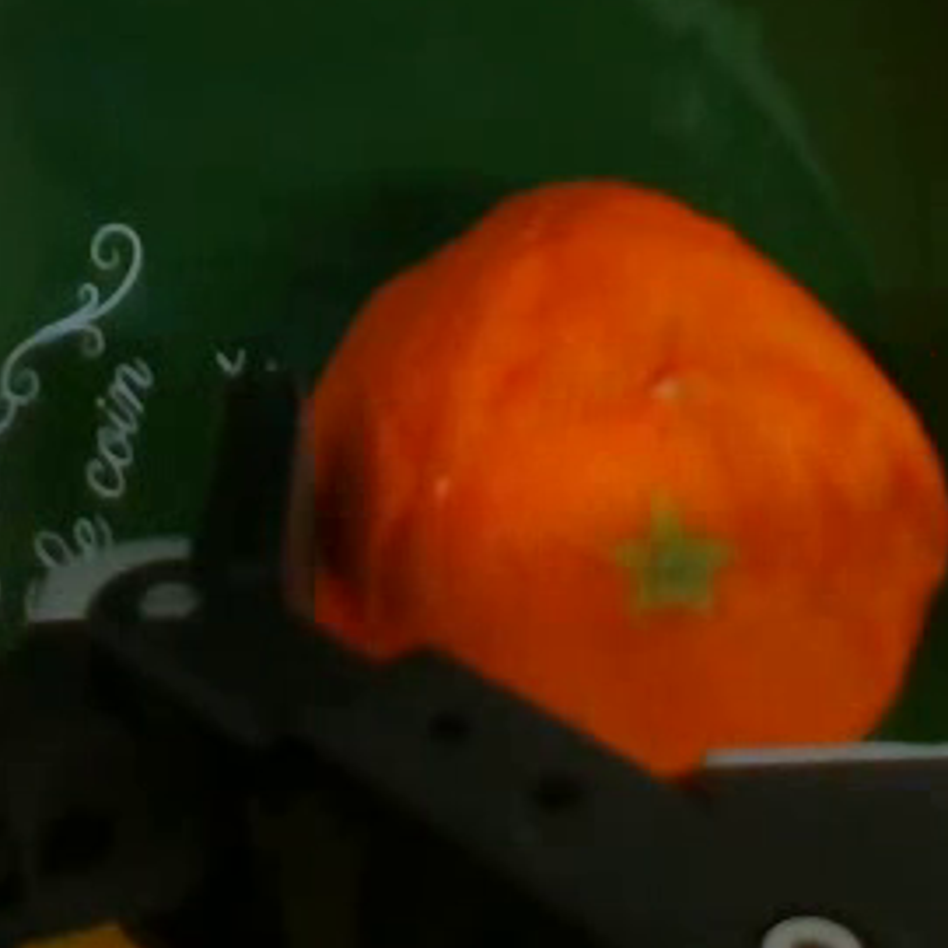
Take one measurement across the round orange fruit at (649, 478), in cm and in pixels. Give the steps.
Real size ≈ 5.8 cm
Endpoints: (338, 351), (930, 593)
Size in pixels = √((930 - 338)² + (593 - 351)²) = 640 px
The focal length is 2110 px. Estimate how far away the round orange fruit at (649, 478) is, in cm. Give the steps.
Depth = focal length · real size / size in pixels = 2110 · 5.8 / 640 = 19.1 cm
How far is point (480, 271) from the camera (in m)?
0.19
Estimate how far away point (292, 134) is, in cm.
23.2
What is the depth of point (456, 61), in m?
0.23
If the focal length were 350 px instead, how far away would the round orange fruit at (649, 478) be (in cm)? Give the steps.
Depth = focal length · real size / size in pixels = 350 · 5.8 / 640 = 3.2 cm
